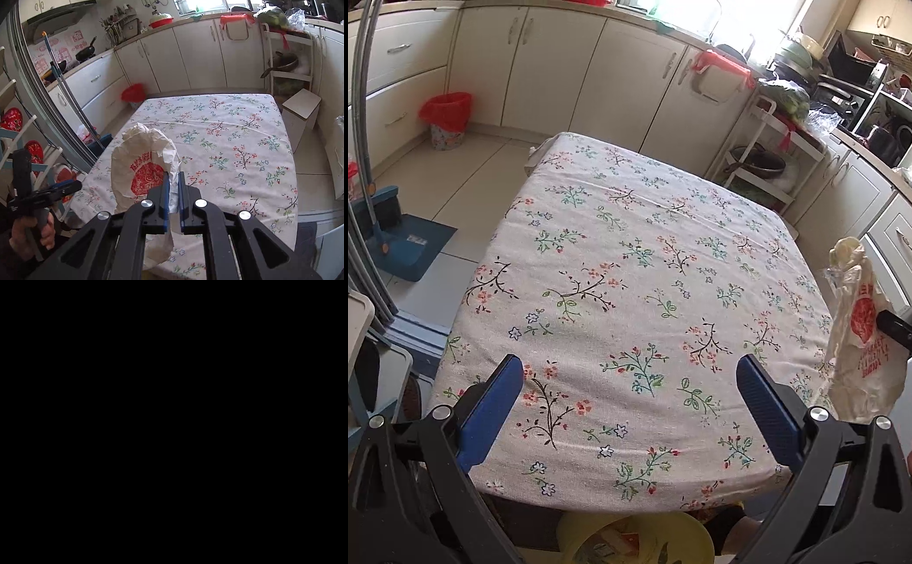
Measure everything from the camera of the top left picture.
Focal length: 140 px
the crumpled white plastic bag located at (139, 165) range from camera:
0.136 meters
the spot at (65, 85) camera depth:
0.577 meters
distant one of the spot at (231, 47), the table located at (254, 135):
The spot at (231, 47)
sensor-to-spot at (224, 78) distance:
1.130 meters
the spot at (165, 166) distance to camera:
0.119 meters
